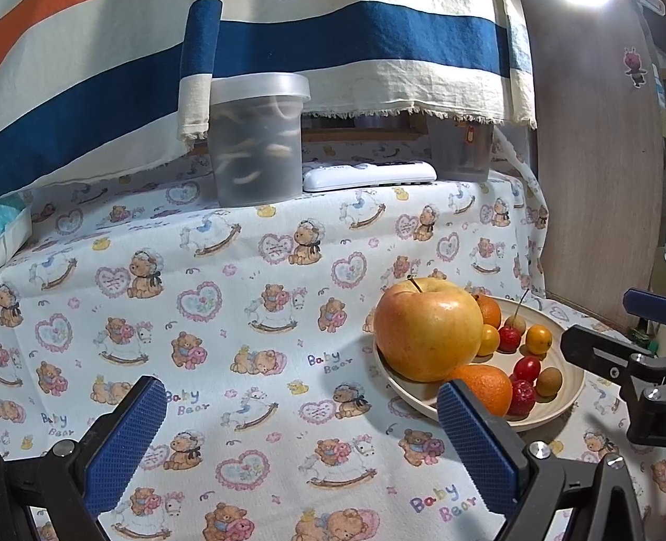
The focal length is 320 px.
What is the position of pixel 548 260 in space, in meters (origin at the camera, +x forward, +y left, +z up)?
(0.399, -0.320, 0.018)

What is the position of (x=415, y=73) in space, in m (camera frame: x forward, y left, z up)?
(0.251, -0.080, 0.181)

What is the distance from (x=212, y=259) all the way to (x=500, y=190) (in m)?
0.348

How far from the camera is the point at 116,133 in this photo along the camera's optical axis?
0.214m

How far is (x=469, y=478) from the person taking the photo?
0.156m

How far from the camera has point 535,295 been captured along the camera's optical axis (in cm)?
41.4

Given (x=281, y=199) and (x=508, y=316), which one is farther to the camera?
(x=508, y=316)

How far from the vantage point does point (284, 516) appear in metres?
0.143

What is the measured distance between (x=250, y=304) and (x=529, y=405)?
23.3cm

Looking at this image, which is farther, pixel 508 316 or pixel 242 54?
pixel 508 316

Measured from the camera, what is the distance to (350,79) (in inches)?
10.74

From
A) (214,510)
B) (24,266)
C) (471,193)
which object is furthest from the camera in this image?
(471,193)

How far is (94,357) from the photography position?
0.202m

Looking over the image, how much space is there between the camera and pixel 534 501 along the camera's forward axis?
4.3 cm

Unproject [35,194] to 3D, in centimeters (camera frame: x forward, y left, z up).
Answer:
(24.8, 34.4, 9.7)

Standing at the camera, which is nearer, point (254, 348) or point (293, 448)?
point (293, 448)

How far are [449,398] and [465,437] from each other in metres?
0.016

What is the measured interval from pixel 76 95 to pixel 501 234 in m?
0.471

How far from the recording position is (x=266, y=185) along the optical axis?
252 mm

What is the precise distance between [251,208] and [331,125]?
0.258 m

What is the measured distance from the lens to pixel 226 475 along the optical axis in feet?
0.556

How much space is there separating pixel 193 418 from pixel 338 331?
0.503 feet

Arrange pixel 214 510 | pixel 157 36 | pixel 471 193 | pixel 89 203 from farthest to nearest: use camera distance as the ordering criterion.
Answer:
1. pixel 471 193
2. pixel 89 203
3. pixel 157 36
4. pixel 214 510
